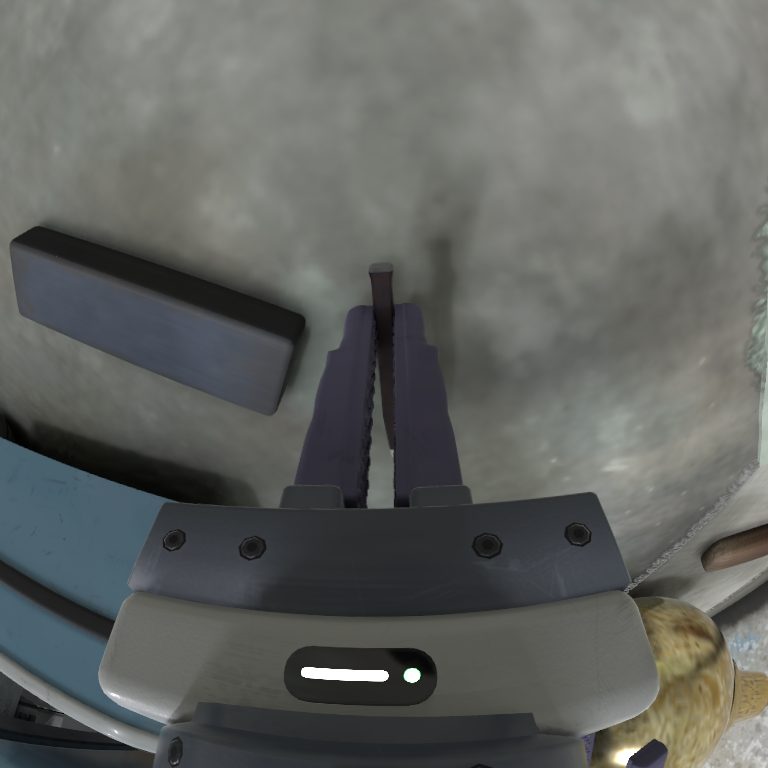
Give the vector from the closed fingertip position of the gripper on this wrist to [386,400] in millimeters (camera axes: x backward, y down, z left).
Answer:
(-13, 33, -1)

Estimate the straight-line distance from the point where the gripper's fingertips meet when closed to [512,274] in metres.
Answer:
0.066

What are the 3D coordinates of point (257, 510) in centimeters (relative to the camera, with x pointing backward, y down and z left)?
(-6.4, 2.2, 2.2)

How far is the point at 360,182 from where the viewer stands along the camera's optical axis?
15.5cm

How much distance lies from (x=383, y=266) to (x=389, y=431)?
8.0 cm

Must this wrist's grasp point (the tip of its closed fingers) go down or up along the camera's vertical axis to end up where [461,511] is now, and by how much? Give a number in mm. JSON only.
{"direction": "down", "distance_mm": 47}

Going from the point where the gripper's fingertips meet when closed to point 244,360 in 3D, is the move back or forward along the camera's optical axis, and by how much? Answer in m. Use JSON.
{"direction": "forward", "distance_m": 0.021}

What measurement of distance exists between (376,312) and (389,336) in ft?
0.039

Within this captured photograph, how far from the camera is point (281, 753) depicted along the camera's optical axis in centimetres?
2.4

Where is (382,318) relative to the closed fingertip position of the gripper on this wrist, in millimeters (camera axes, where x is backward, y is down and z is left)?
(10, 0, 1)

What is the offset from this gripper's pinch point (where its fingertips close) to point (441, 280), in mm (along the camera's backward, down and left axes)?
(-16, -23, -27)

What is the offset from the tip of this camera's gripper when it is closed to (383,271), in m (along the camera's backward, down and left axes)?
(0.022, -0.016, 0.001)

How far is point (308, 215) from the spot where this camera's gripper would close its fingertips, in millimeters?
61

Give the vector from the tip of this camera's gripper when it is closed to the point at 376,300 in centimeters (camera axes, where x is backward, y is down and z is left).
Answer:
(1.4, -0.6, 0.3)

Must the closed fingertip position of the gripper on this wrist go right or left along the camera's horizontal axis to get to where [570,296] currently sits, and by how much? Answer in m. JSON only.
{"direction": "right", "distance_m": 0.092}

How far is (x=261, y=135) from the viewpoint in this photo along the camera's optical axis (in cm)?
14.3

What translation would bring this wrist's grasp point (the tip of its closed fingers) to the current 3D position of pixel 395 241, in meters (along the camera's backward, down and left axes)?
(-0.006, -0.038, -0.005)

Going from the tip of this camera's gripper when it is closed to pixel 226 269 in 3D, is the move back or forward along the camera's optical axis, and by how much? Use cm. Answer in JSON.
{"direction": "forward", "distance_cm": 2.0}

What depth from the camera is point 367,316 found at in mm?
152
